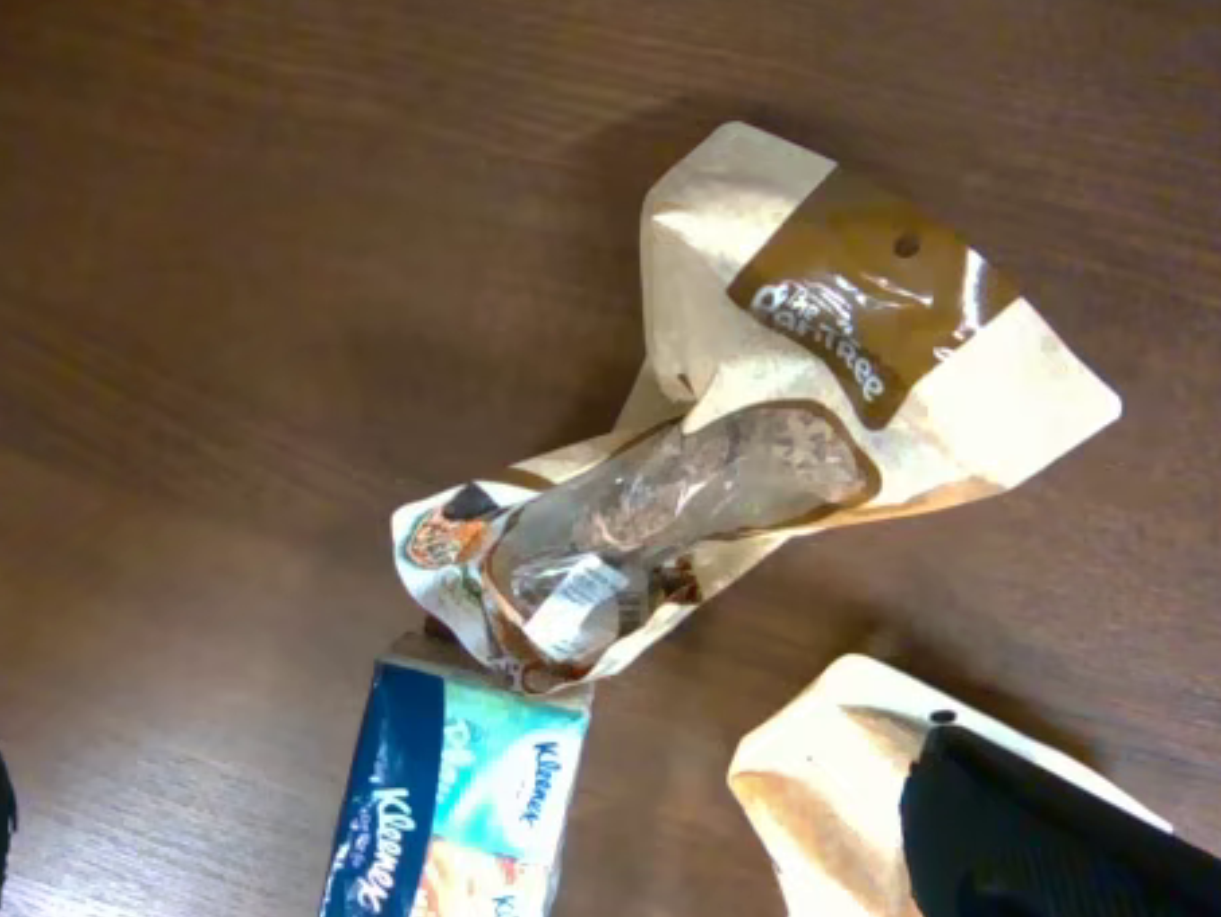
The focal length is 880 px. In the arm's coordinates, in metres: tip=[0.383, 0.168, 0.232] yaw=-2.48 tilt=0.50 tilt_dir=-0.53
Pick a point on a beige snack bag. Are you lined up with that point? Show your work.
Beige snack bag: at (867, 388)
Spot straight below the gripper: (596, 578)
Error right in the image ≈ 0.086 m
Error up in the image ≈ 0.061 m
Image right, in the arm's axes = (cos(yaw), sin(yaw)) = (cos(-2.48), sin(-2.48)) = (-0.789, -0.614)
Image up, in the arm's axes = (-sin(yaw), cos(yaw)) = (0.614, -0.789)
Move = error right × image right + error up × image up = 0.086 × (-0.789, -0.614) + 0.061 × (0.614, -0.789) = (-0.030, -0.101) m
Target = tip + move = (0.383, 0.168) + (-0.030, -0.101) = (0.353, 0.067) m
Length of the move = √((-0.030)² + (-0.101)²) = 0.105 m
Lined up (within 0.02 m)? 0.105 ≥ 0.02, so no
